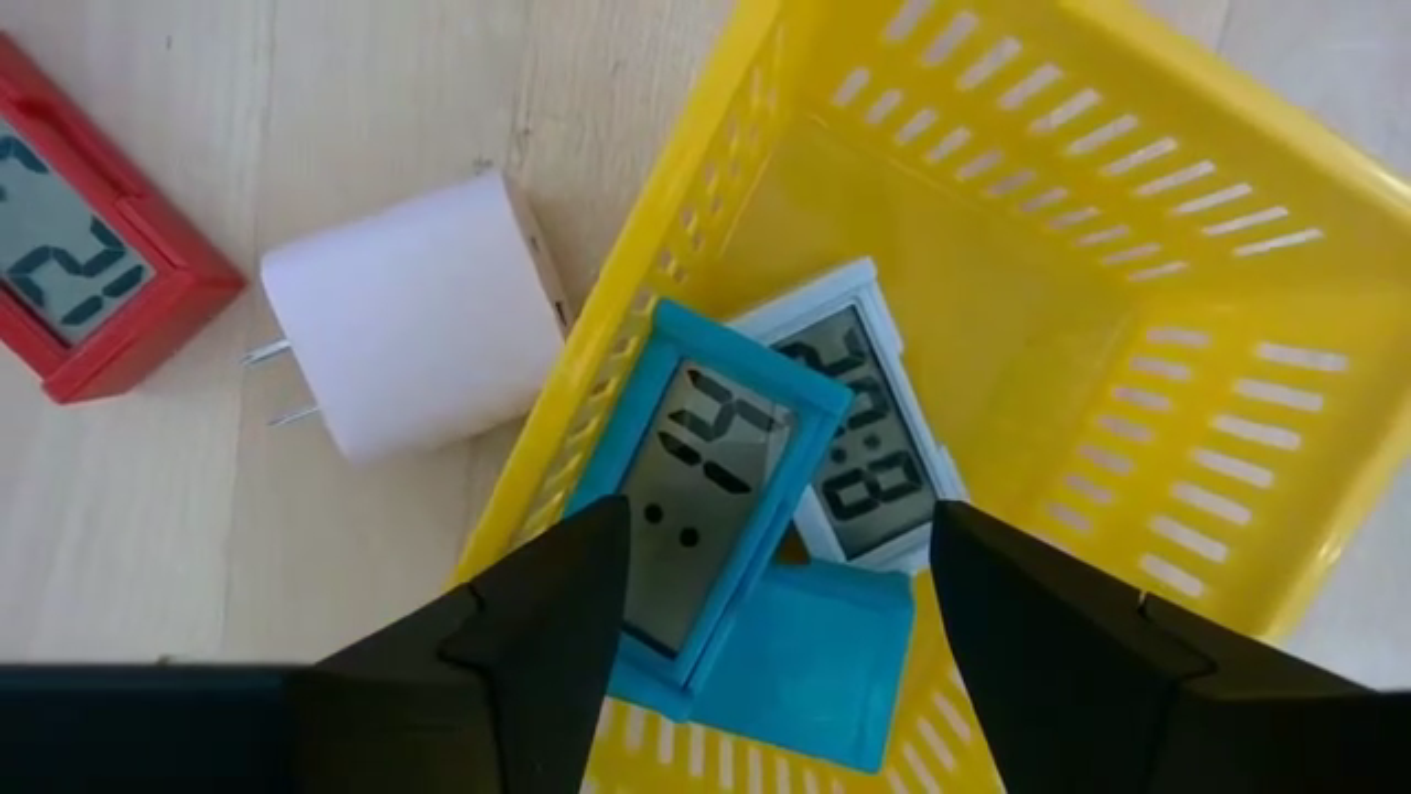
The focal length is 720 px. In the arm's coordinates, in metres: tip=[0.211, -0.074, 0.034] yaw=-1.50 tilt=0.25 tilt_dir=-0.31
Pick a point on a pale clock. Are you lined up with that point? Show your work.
Pale clock: pixel (860, 453)
Spot straight below the gripper: (770, 516)
Error right in the image ≈ 0.021 m
Error up in the image ≈ 0.005 m
Image right, in the arm's axes = (cos(yaw), sin(yaw)) = (cos(-1.50), sin(-1.50)) = (0.071, -0.997)
Image up, in the arm's axes = (-sin(yaw), cos(yaw)) = (0.997, 0.071)
Move = error right · image right + error up · image up = 0.021 · (0.071, -0.997) + 0.005 · (0.997, 0.071) = (0.006, -0.021) m
Goal = tip + move = (0.211, -0.074) + (0.006, -0.021) = (0.217, -0.095) m
Distance to move = √(0.006² + (-0.021)²) = 0.022 m
Lined up (within 0.02 m)? 0.022 ≥ 0.02, so no
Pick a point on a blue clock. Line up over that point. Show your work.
Blue clock: pixel (706, 497)
Spot straight below the gripper: (770, 516)
Error right in the image ≈ -0.010 m
Error up in the image ≈ 0.003 m
Image right, in the arm's axes = (cos(yaw), sin(yaw)) = (cos(-1.50), sin(-1.50)) = (0.071, -0.997)
Image up, in the arm's axes = (-sin(yaw), cos(yaw)) = (0.997, 0.071)
Move = error right · image right + error up · image up = -0.010 · (0.071, -0.997) + 0.003 · (0.997, 0.071) = (0.002, 0.010) m
Goal = tip + move = (0.211, -0.074) + (0.002, 0.010) = (0.213, -0.064) m
Distance to move = √(0.002² + 0.010²) = 0.010 m
Lined up already (within 0.02 m)? 0.010 < 0.02, so yes
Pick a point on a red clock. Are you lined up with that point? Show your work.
Red clock: pixel (78, 243)
Spot straight below the gripper: (770, 516)
Error right in the image ≈ -0.119 m
Error up in the image ≈ 0.046 m
Image right, in the arm's axes = (cos(yaw), sin(yaw)) = (cos(-1.50), sin(-1.50)) = (0.071, -0.997)
Image up, in the arm's axes = (-sin(yaw), cos(yaw)) = (0.997, 0.071)
Move = error right · image right + error up · image up = -0.119 · (0.071, -0.997) + 0.046 · (0.997, 0.071) = (0.037, 0.122) m
Goal = tip + move = (0.211, -0.074) + (0.037, 0.122) = (0.248, 0.048) m
Distance to move = √(0.037² + 0.122²) = 0.127 m
Lined up (within 0.02 m)? 0.127 ≥ 0.02, so no
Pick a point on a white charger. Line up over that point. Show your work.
White charger: pixel (408, 309)
Spot straight below the gripper: (770, 516)
Error right in the image ≈ -0.058 m
Error up in the image ≈ 0.033 m
Image right, in the arm's axes = (cos(yaw), sin(yaw)) = (cos(-1.50), sin(-1.50)) = (0.071, -0.997)
Image up, in the arm's axes = (-sin(yaw), cos(yaw)) = (0.997, 0.071)
Move = error right · image right + error up · image up = -0.058 · (0.071, -0.997) + 0.033 · (0.997, 0.071) = (0.029, 0.060) m
Goal = tip + move = (0.211, -0.074) + (0.029, 0.060) = (0.240, -0.014) m
Distance to move = √(0.029² + 0.060²) = 0.067 m
Lined up already (within 0.02 m)? 0.067 ≥ 0.02, so no
